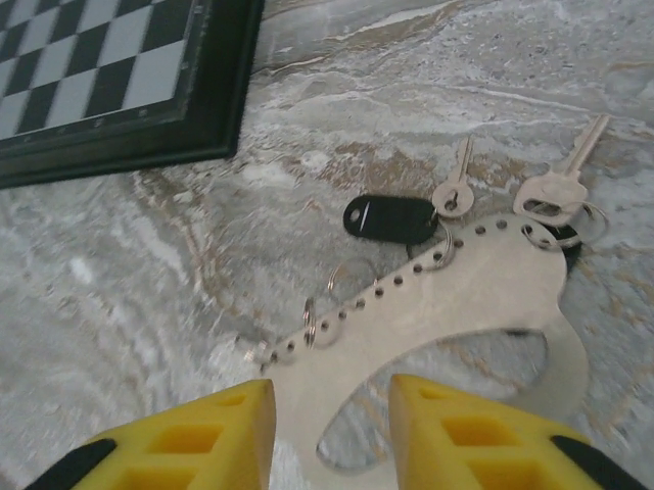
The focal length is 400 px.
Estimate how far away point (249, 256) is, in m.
0.219
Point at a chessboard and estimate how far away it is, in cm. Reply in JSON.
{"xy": [117, 86], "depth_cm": 25.1}
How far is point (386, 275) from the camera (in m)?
0.183
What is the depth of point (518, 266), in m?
0.160
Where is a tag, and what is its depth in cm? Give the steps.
Position in the image: (380, 218)
Endpoints: (388, 242), (392, 196)
Apparent size = sqrt((392 - 388)^2 + (242 - 196)^2) = 46 px
True size: about 2.2 cm
Depth = focal length * true size / apparent size = 400 * 2.2 / 46 = 19.1 cm
